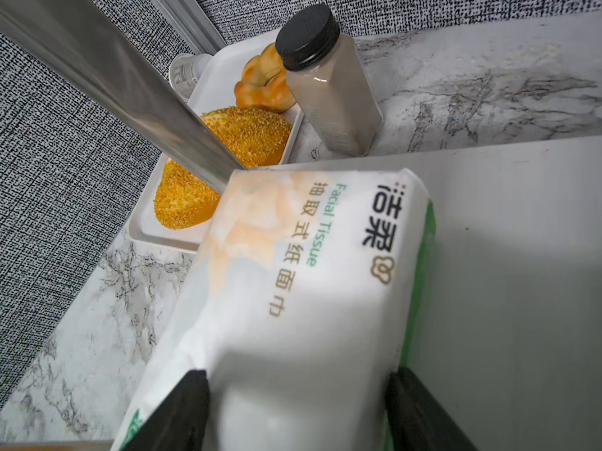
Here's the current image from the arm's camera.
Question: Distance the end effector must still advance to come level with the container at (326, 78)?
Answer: 15.9 cm

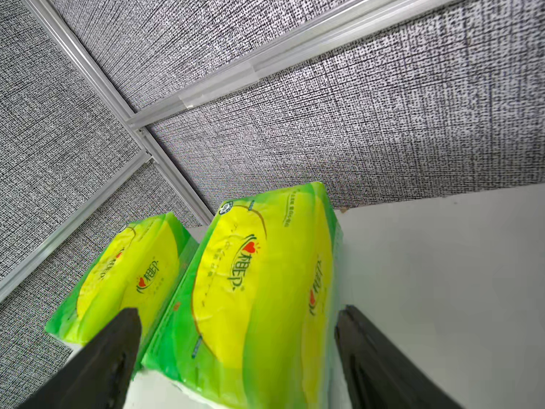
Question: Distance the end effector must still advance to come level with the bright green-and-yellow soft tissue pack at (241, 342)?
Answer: 1.4 cm

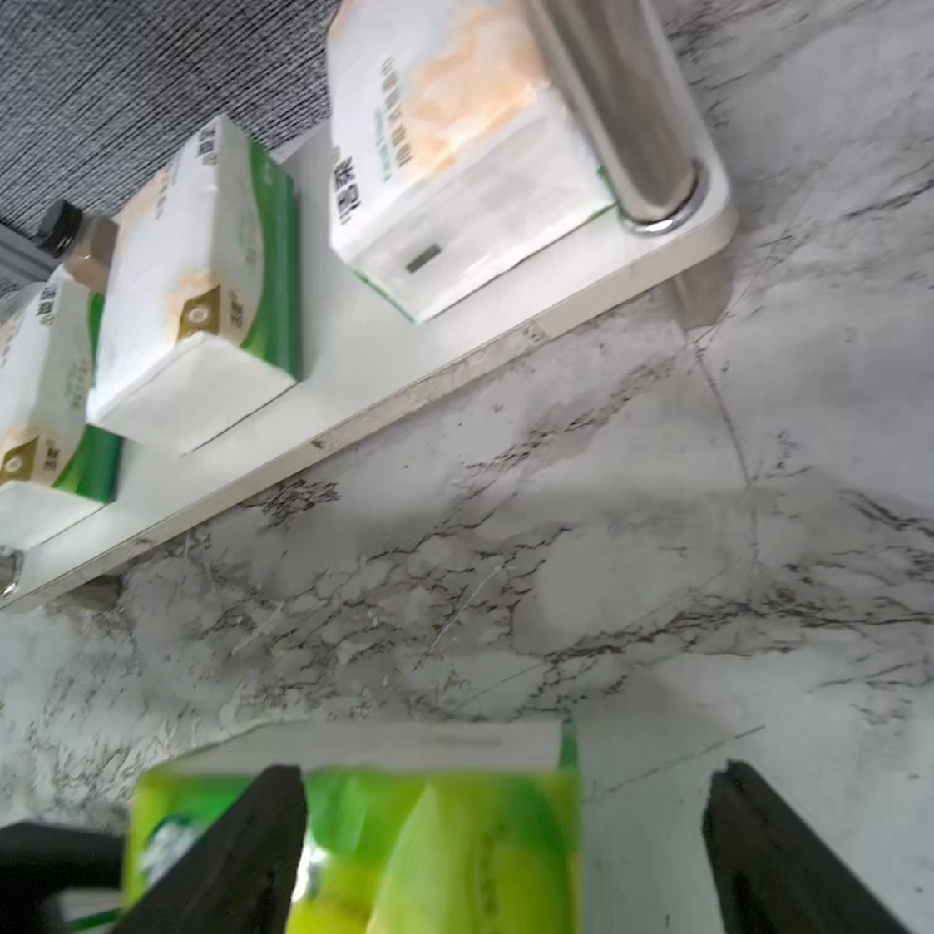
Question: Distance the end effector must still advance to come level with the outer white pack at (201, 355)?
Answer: 17.5 cm

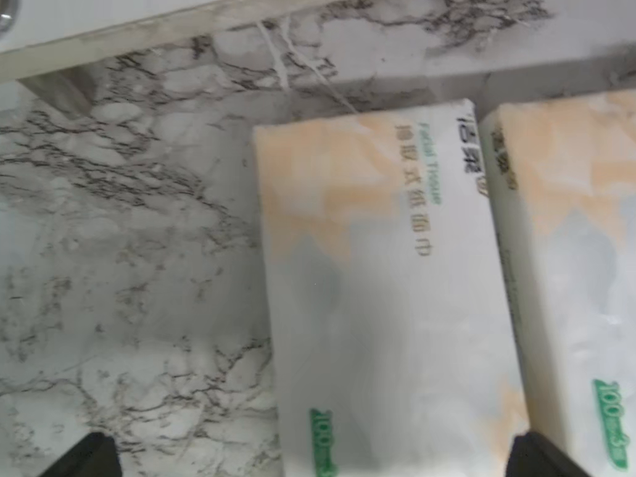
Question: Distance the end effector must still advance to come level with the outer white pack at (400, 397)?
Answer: 3.5 cm

